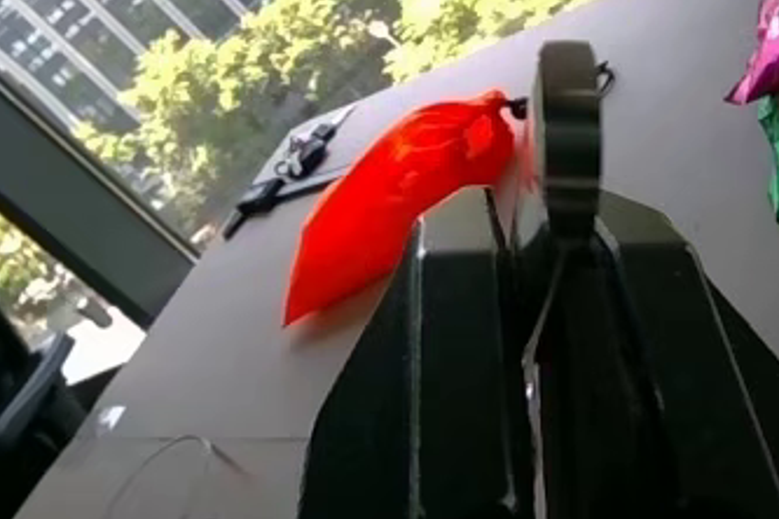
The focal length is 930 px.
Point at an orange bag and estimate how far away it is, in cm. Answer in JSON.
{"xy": [447, 148], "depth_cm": 60.5}
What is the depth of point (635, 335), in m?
0.070
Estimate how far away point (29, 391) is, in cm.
105.5
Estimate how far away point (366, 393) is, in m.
0.068
